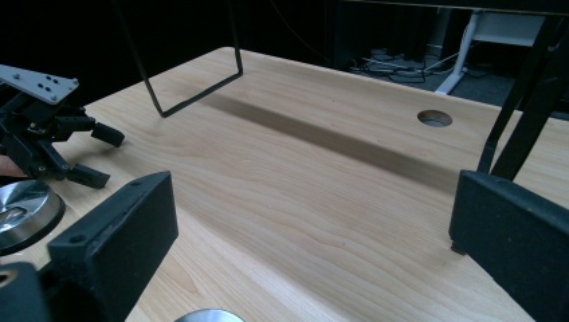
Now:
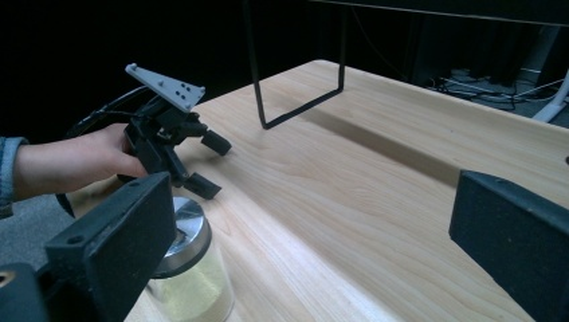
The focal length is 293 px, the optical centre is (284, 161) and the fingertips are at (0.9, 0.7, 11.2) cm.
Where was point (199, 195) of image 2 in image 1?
[86, 185]
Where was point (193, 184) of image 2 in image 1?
[76, 174]
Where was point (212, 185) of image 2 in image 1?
[99, 174]
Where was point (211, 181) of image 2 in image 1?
[98, 170]
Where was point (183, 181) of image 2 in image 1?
[64, 173]
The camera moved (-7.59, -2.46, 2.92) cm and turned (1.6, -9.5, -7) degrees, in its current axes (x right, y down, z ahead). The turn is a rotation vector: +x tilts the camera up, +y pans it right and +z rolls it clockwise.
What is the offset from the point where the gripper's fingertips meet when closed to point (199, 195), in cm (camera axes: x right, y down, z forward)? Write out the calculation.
In image 1: (86, 185)
Lens distortion: small
Corrected for the turn = (86, 185) rotated by (-1.6, 9.5, 7) degrees = (148, 171)
Parallax in x = 148 - 199 = -51 px
Pixels from centre = 148 - 284 = -136 px
Depth = (focal length × move right - pixels from centre × move ahead) / parallax = (293 × (-7.59) - (-136) × 2.92) / (-51) = (-2223.87 - (-397.12)) / (-51) = -1826.75 / (-51) = 35.8 cm
Right of the camera = (x - centre x) × depth / focal length = (199 - 284) × 35.8 / 293 = -10.4 cm
Down from the camera = (y - centre y) × depth / focal length = (195 - 161) × 35.8 / 293 = 4.2 cm
Offset = (right, down, depth) - fingertips = (-10.4, 4.2, 35.8) - (0.9, 0.7, 11.2) = (-11.3, 3.5, 24.6) cm
Is that point where the fingertips would close? no
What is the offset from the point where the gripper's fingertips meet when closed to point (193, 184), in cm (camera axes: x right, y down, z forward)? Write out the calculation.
In image 1: (76, 174)
Lens distortion: small
Corrected for the turn = (76, 174) rotated by (-1.6, 9.5, 7) degrees = (141, 160)
Parallax in x = 141 - 193 = -52 px
Pixels from centre = 141 - 284 = -143 px
Depth = (focal length × move right - pixels from centre × move ahead) / parallax = (293 × (-7.59) - (-143) × 2.92) / (-52) = (-2223.87 - (-417.56)) / (-52) = -1806.31 / (-52) = 34.7 cm
Right of the camera = (x - centre x) × depth / focal length = (193 - 284) × 34.7 / 293 = -10.8 cm
Down from the camera = (y - centre y) × depth / focal length = (184 - 161) × 34.7 / 293 = 2.7 cm
Offset = (right, down, depth) - fingertips = (-10.8, 2.7, 34.7) - (0.9, 0.7, 11.2) = (-11.7, 2.0, 23.5) cm
Is that point where the fingertips would close? no
